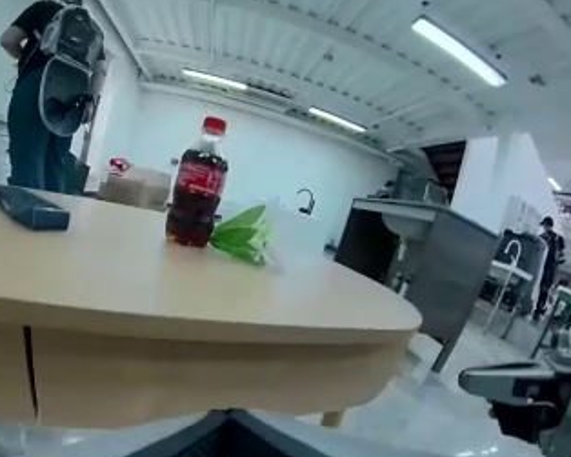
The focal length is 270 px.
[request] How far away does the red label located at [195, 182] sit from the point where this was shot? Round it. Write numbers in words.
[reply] thirty-one centimetres
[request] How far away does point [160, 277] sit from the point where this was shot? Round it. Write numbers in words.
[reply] nineteen centimetres
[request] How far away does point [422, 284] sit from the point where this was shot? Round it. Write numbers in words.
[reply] one hundred eighteen centimetres
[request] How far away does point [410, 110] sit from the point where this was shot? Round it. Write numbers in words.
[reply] four hundred sixty-one centimetres
